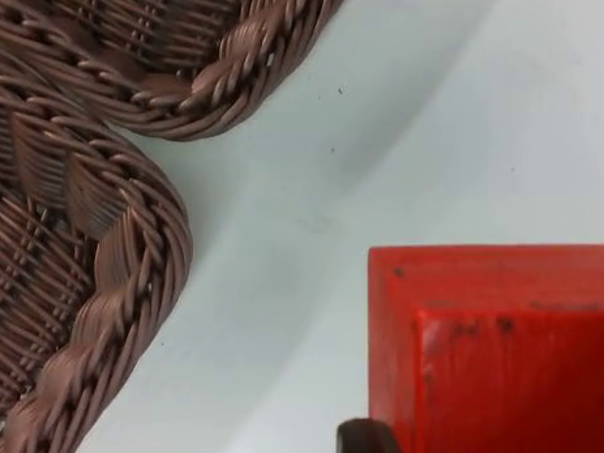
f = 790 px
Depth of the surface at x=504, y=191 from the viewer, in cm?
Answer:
33.0 cm
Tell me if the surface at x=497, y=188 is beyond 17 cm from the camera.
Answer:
Yes
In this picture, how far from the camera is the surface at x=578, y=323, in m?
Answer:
0.093 m
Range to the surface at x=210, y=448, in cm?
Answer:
29.9 cm
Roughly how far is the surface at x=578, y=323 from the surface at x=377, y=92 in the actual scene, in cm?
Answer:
25.0 cm
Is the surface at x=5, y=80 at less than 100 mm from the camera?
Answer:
No
